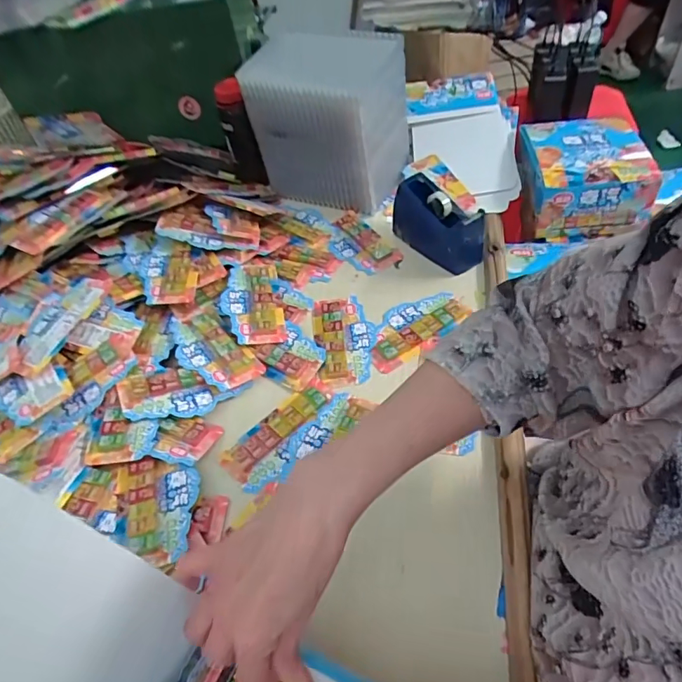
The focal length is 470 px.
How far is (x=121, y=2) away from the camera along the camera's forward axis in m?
0.748

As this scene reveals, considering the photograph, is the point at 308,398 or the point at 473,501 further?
the point at 308,398

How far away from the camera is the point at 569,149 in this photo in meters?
0.683

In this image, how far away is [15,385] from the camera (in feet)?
1.755

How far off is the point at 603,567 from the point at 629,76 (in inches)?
93.28

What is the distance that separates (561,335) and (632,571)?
14.4 centimetres

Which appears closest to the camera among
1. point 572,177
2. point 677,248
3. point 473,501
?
point 677,248

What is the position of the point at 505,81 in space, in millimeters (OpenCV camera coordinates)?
(606, -958, 1739)

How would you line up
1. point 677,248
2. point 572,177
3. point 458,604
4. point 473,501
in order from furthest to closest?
point 572,177 → point 473,501 → point 458,604 → point 677,248

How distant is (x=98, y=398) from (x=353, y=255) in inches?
15.20

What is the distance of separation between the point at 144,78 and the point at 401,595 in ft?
3.067

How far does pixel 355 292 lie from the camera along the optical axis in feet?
2.166

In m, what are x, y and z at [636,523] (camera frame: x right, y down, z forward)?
(0.175, 0.108, 0.280)

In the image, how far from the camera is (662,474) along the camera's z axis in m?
0.254

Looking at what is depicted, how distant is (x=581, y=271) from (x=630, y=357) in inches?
2.39

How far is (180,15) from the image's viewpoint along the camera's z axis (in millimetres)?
730

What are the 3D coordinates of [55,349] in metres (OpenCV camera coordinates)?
(-0.330, 0.009, 0.545)

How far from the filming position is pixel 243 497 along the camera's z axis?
0.484 meters

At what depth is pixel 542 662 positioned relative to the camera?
0.343 meters

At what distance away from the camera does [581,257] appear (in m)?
0.312

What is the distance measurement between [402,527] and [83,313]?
44.7 centimetres

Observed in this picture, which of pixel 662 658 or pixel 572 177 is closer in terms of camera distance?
pixel 662 658

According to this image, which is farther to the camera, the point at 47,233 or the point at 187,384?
the point at 47,233
